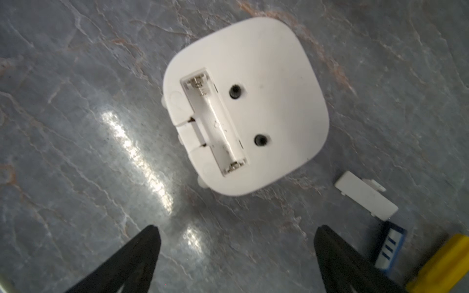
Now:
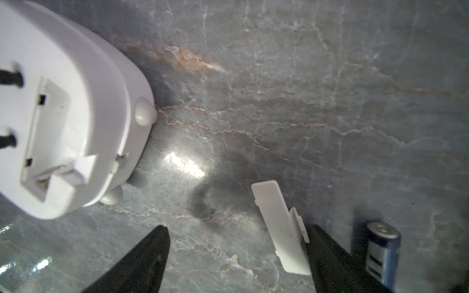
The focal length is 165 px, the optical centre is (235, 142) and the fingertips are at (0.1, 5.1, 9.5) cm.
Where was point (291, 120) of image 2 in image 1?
[375, 144]
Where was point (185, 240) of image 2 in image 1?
[266, 190]
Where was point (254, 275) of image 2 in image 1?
[306, 238]
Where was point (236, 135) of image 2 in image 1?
[344, 134]
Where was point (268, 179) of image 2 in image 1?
[348, 171]
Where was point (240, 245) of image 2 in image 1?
[308, 209]
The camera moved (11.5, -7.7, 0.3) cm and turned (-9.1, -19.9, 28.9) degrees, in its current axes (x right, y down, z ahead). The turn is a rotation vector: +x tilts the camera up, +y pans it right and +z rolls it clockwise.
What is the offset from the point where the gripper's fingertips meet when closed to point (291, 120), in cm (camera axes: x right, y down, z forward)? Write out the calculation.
In image 1: (375, 144)
Lens distortion: small
Corrected for the turn = (375, 144) rotated by (9.1, 19.9, -28.9) degrees = (497, -17)
Disparity in x = 497 - 291 = 206 px
Pixels from centre = 497 - 235 = 262 px
Depth = (focal length * move right - pixels from centre * move ahead) / disparity = (165 * 11.5 - 262 * 0.3) / 206 = (1897.5 - 78.6) / 206 = 1818.9 / 206 = 8.8 cm
Right of the camera = (x - centre x) * depth / focal length = (291 - 235) * 8.8 / 165 = 3.0 cm
Down from the camera = (y - centre y) * depth / focal length = (120 - 142) * 8.8 / 165 = -1.2 cm
Offset = (right, down, depth) - fingertips = (3.0, -1.2, 8.8) - (0.1, 5.1, 9.5) = (2.9, -6.3, -0.7) cm
Between the fingers? no
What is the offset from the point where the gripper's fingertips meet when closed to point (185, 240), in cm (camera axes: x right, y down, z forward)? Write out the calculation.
In image 1: (266, 190)
Lens distortion: small
Corrected for the turn = (266, 190) rotated by (9.1, 19.9, -28.9) degrees = (345, 130)
Disparity in x = 345 - 185 = 160 px
Pixels from centre = 345 - 235 = 110 px
Depth = (focal length * move right - pixels from centre * move ahead) / disparity = (165 * 11.5 - 110 * 0.3) / 160 = (1897.5 - 33) / 160 = 1864.5 / 160 = 11.7 cm
Right of the camera ~ -3.6 cm
Down from the camera ~ 6.5 cm
Offset = (right, down, depth) - fingertips = (-3.6, 6.5, 11.7) - (0.1, 5.1, 9.5) = (-3.7, 1.4, 2.2) cm
Between the fingers? no
